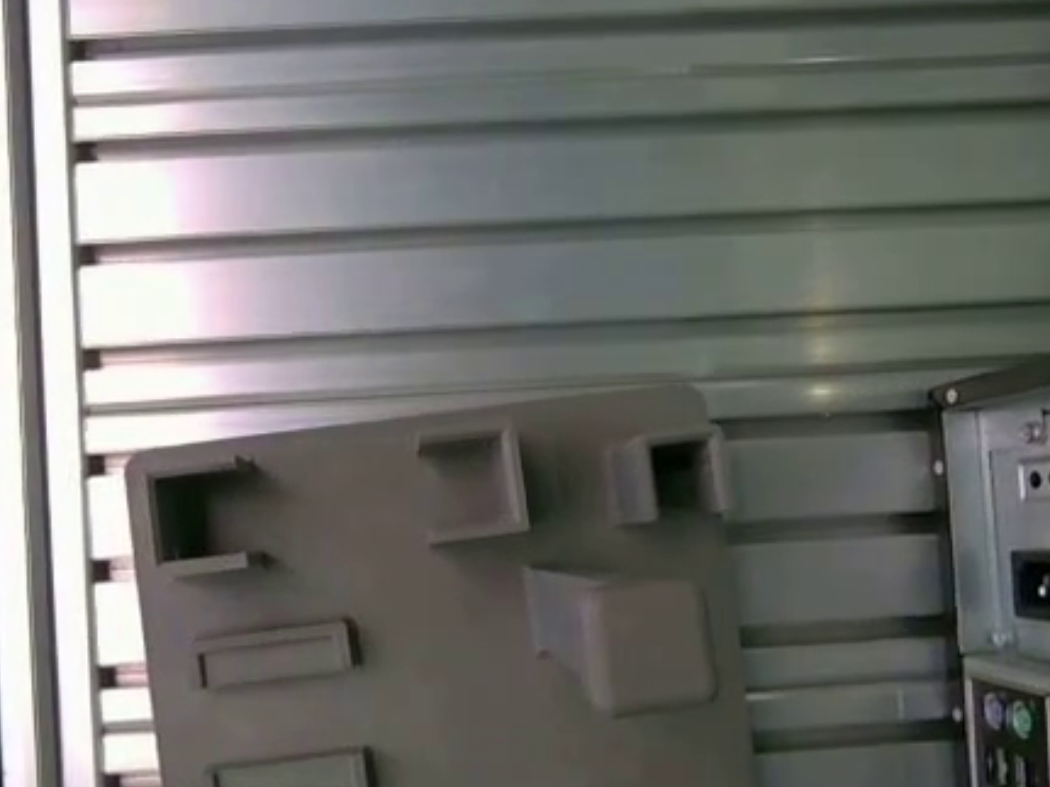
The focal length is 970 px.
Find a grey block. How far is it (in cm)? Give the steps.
Position in the image: (361, 539)
Edges: (160, 742), (742, 665)
Apparent size = √((742 − 160)² + (742 − 665)²) = 587 px
True size ≈ 21.7 cm
Depth = focal length × true size ÷ apparent size = 970 × 21.7 ÷ 587 = 35.9 cm
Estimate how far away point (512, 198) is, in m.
0.37
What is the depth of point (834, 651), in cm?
36.5
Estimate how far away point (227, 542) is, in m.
0.36
